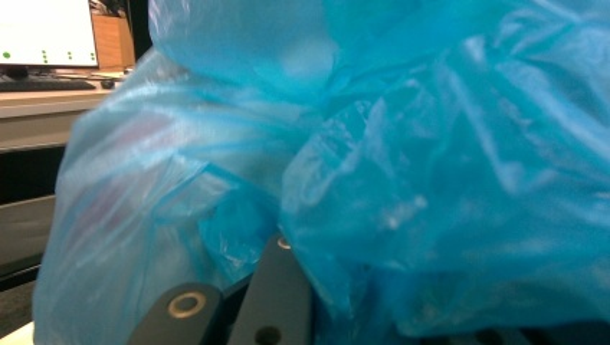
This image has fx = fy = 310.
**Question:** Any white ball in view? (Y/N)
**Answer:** N.

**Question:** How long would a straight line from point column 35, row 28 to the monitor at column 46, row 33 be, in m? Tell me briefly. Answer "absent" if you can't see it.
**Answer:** Looks like 0.05 m.

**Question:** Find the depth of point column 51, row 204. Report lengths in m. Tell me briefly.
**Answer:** Approximately 1.14 m.

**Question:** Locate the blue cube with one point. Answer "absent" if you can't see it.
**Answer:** absent

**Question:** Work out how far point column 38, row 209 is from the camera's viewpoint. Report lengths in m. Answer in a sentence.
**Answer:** I'd say 1.11 m.

